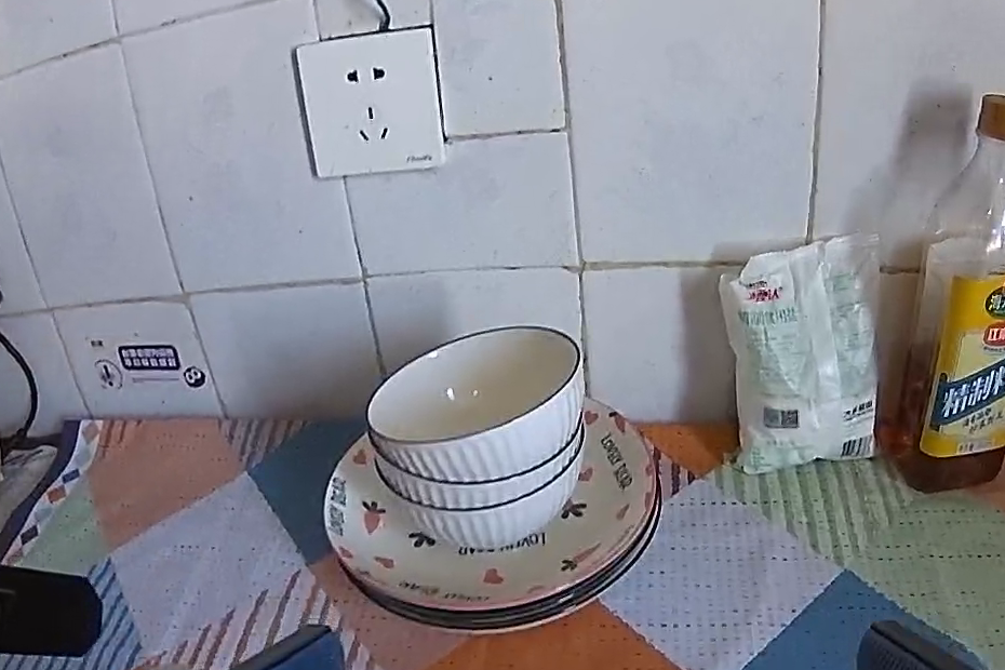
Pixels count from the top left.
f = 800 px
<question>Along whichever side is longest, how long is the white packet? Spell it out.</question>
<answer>fourteen centimetres</answer>
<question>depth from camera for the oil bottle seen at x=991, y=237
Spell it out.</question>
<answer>forty-two centimetres</answer>
